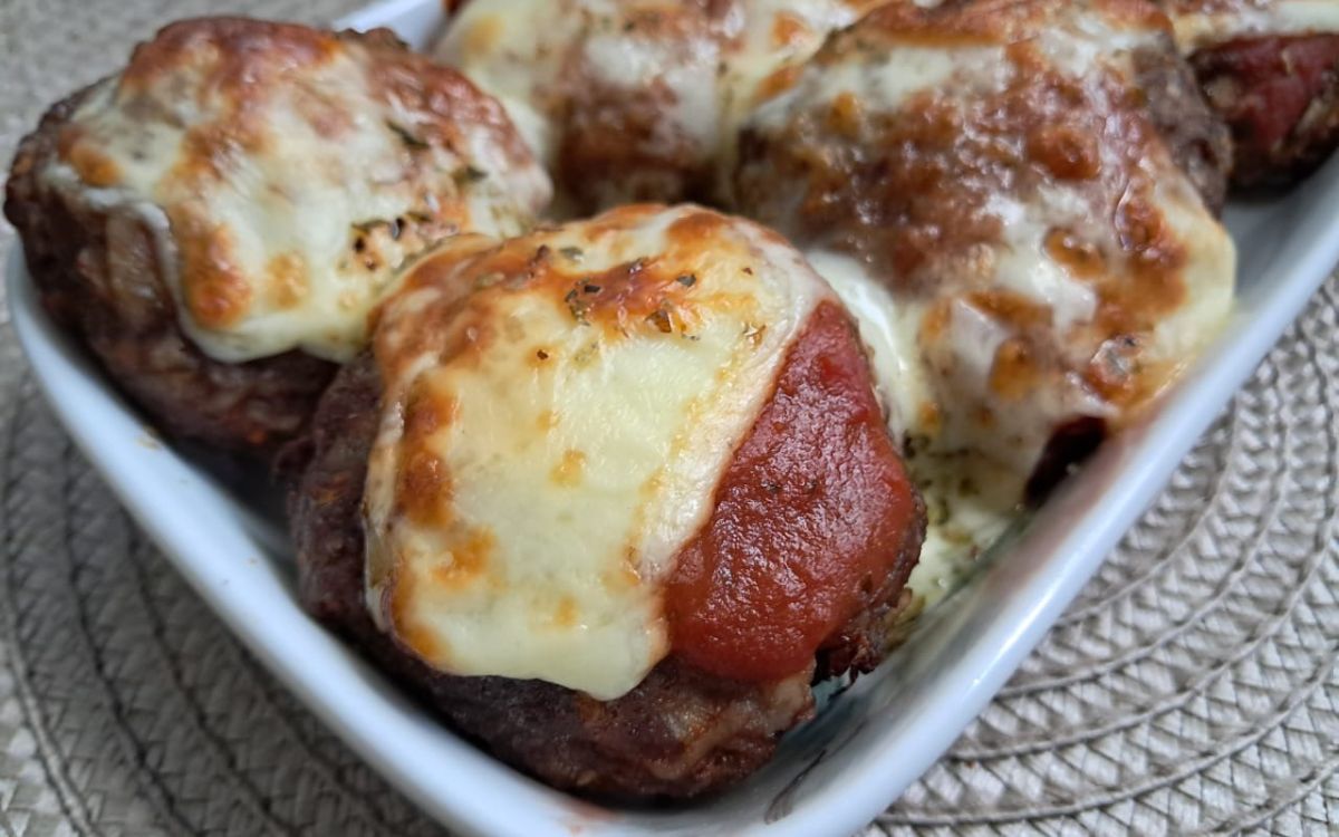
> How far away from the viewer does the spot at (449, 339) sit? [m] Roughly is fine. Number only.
0.21
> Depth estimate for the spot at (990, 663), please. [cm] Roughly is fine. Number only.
19
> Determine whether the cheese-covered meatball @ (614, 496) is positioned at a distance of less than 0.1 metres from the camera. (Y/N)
N
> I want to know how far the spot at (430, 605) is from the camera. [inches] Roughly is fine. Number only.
7
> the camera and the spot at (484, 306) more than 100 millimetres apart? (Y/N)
Y
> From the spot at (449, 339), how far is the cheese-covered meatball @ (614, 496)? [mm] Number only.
33
